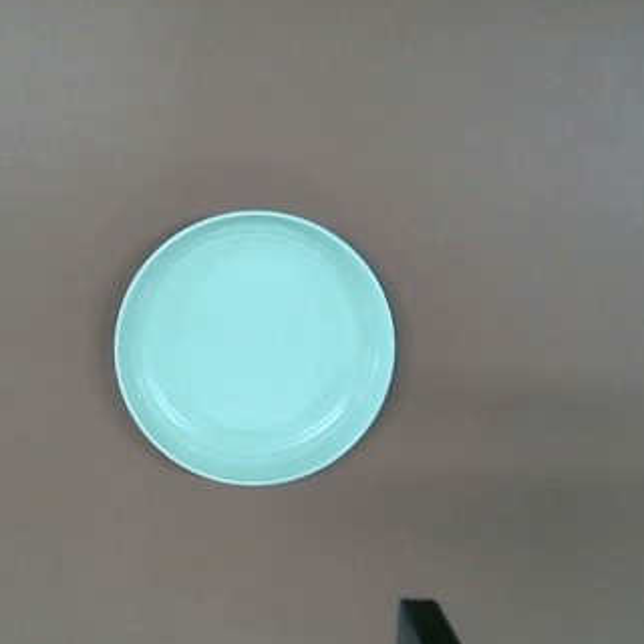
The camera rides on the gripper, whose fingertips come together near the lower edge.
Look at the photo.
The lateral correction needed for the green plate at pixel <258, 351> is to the right.
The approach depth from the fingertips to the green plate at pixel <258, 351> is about 0.41 m.
